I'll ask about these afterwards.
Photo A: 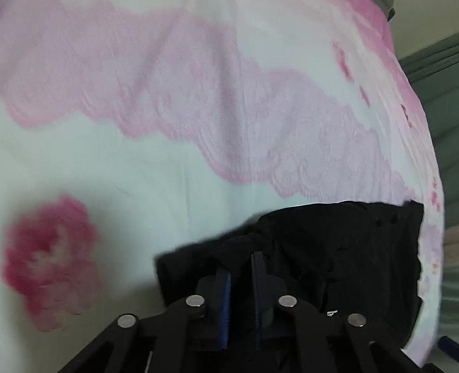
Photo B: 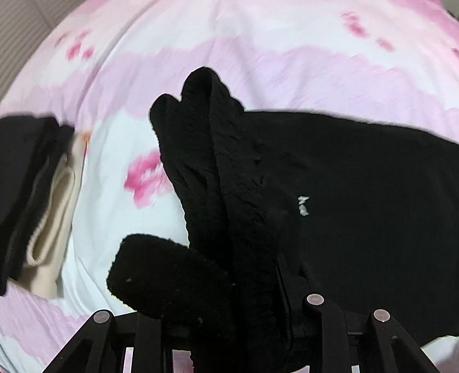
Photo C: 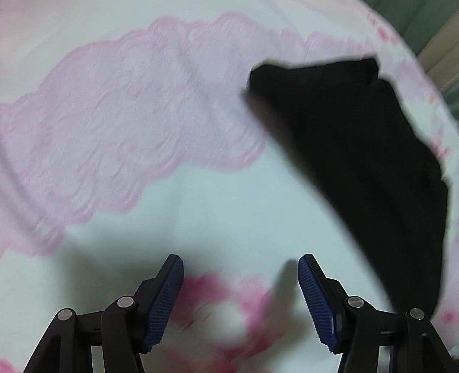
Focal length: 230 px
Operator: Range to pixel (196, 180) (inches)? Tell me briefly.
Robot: Roughly 4.8 inches.
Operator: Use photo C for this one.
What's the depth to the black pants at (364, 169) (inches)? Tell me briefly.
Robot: I'd estimate 5.9 inches.
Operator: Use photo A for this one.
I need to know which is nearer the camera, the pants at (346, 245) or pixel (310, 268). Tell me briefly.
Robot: Pixel (310, 268), by the look of it.
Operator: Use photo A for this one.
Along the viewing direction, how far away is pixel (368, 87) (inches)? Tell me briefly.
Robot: Depth: 11.9 inches.
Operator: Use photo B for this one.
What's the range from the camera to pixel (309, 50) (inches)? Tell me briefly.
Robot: Depth: 9.8 inches.
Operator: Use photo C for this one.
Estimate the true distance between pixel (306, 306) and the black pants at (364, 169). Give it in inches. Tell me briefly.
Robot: approx 4.3 inches
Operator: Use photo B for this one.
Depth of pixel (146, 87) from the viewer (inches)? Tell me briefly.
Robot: 10.6 inches from the camera.
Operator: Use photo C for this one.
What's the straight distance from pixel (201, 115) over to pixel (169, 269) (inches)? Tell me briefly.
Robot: I'd say 3.5 inches.
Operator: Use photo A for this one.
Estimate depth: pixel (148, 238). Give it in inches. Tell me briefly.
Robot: 4.5 inches from the camera.
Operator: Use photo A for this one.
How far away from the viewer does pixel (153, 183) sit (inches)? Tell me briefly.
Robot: Maybe 4.9 inches.
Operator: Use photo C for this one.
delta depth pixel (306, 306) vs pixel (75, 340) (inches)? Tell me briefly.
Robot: by 2.7 inches
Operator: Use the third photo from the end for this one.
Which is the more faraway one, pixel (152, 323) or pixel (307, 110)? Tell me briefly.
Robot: Pixel (307, 110) lies farther out.
